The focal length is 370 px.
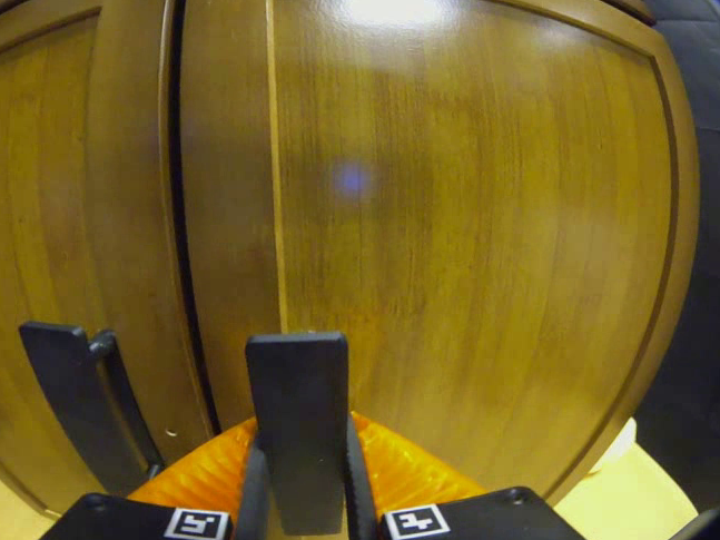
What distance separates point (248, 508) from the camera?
0.237 feet

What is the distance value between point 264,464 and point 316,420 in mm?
25

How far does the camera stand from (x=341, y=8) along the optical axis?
111 mm

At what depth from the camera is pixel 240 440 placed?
0.357 feet

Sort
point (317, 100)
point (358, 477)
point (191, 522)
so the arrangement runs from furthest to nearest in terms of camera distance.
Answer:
point (317, 100)
point (358, 477)
point (191, 522)

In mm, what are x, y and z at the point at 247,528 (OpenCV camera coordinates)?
(-24, 74, 64)

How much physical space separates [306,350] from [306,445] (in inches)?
1.55

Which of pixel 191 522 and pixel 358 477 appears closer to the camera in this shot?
pixel 191 522

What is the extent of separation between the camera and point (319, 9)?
0.361 ft

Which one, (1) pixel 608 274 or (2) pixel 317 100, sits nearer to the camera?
(2) pixel 317 100

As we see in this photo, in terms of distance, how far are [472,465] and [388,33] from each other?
0.940ft

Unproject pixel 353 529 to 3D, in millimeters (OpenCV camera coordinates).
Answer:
(2, 75, 69)

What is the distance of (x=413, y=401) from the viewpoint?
0.175 metres

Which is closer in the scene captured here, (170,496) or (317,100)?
(170,496)

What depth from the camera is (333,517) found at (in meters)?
0.114

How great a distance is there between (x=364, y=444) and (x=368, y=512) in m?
0.036

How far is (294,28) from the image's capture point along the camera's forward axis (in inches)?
4.41

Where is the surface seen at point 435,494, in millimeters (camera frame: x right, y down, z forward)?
(24, 70, 80)

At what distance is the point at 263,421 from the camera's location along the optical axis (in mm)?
105

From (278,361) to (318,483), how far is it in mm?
57

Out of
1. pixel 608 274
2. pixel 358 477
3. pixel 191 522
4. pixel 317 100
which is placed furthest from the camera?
pixel 608 274

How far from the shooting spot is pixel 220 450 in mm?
100

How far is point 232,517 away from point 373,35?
195 millimetres
